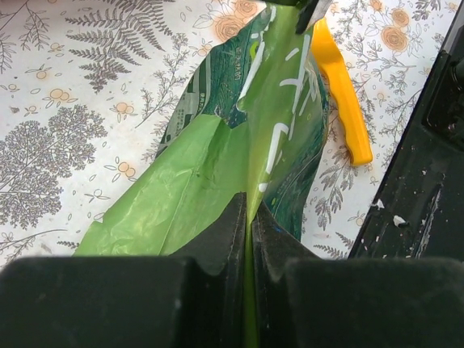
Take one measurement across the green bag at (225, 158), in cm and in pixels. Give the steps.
Physical size ~ 12.4 cm
Edges: (170, 121), (302, 210)
Apparent size = sqrt((302 - 170)**2 + (210 - 121)**2) = 159 px
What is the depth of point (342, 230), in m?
0.33
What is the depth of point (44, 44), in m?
0.31
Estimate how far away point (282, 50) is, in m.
0.15
